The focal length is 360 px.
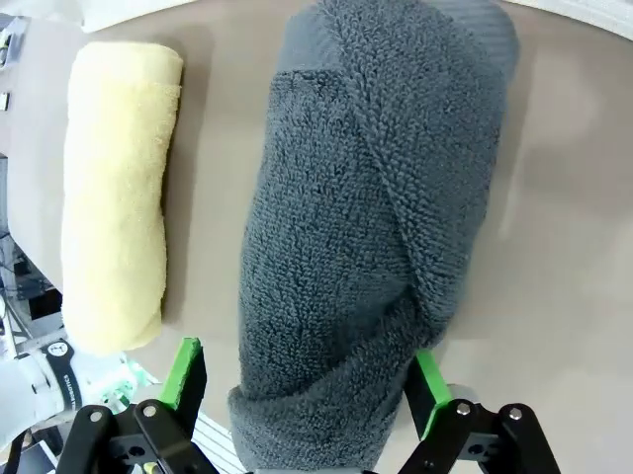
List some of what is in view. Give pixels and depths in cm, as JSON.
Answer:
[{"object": "dark grey towel", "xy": [366, 227], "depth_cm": 10.6}]

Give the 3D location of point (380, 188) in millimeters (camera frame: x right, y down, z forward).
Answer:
(18, -16, 101)

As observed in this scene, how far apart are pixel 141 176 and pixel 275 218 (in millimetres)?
133

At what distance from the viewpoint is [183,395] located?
0.327 feet

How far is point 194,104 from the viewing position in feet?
0.727

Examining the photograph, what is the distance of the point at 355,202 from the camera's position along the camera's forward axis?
104 millimetres

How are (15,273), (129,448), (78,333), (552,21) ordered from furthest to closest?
1. (15,273)
2. (78,333)
3. (552,21)
4. (129,448)

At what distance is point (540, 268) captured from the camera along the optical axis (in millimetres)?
145

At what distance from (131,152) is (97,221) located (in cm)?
4.8

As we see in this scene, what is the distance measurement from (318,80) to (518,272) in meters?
0.123

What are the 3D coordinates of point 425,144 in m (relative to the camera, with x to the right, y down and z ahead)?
(0.030, -0.028, 0.095)

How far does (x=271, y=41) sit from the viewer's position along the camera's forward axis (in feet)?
0.608

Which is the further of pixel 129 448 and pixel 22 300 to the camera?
pixel 22 300

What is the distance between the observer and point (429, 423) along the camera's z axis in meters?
0.094

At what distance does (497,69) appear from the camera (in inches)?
3.60

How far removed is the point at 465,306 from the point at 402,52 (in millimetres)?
125

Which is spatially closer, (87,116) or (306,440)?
(306,440)

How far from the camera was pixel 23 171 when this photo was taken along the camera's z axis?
43.0 centimetres
